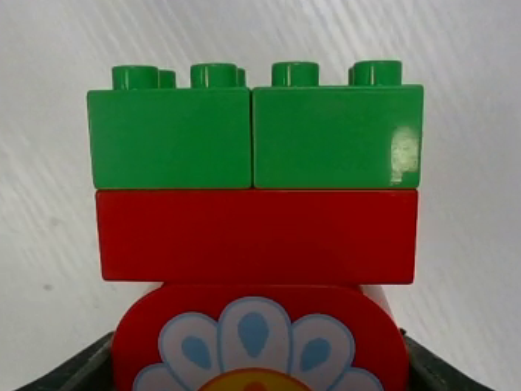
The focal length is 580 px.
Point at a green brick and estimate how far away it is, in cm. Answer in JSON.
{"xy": [352, 135], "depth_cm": 10.8}
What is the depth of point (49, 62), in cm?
20.1
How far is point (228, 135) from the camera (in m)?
0.110
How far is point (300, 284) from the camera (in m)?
0.116
